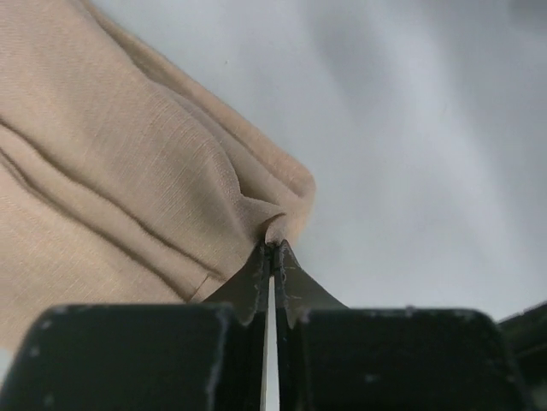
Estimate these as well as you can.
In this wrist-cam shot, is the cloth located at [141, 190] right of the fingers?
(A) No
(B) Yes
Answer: A
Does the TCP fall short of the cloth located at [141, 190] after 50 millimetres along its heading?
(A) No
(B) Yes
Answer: A
